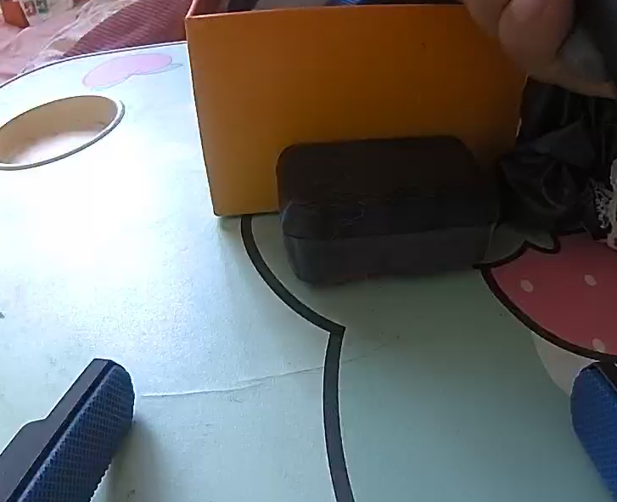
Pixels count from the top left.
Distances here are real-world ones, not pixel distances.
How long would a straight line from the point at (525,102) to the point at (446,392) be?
approx. 8.7 cm

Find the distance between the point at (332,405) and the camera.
approx. 11.6 cm

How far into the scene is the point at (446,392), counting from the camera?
approx. 11.6 cm

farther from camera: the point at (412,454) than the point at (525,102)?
no

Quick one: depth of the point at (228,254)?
approx. 15.7 cm

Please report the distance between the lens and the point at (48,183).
approx. 19.5 cm

